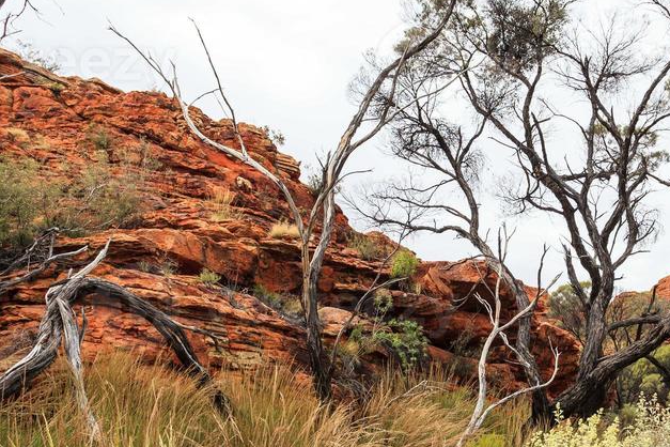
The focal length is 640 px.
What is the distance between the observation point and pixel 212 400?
5.78m

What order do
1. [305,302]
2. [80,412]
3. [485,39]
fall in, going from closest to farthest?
[80,412] < [305,302] < [485,39]

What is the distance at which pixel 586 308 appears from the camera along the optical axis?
11056mm

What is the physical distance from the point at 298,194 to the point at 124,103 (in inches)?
164

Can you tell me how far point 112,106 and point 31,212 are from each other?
574 cm

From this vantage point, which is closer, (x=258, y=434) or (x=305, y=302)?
(x=258, y=434)

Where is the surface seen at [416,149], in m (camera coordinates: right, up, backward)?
(1.83, 1.52, -14.10)

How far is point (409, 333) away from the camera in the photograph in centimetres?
934

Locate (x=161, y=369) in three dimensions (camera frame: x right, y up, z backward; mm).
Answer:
(-1600, -1460, -6678)

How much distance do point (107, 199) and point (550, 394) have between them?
25.5ft

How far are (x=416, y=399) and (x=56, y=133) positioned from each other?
8.96 metres

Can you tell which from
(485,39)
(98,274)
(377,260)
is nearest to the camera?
(98,274)

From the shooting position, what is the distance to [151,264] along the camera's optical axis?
898cm

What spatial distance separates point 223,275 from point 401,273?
2.72 metres

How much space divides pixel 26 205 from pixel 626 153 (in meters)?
9.38

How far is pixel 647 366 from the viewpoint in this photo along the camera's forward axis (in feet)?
49.8

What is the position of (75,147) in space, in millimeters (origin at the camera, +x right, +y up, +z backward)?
(-4256, 1153, -13076)

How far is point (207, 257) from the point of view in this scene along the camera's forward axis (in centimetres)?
947

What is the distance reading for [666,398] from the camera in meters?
13.2

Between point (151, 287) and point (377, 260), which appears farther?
point (377, 260)

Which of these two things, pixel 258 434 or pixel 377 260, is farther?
pixel 377 260

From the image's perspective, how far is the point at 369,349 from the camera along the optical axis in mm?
8998

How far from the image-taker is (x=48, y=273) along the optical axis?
28.5ft
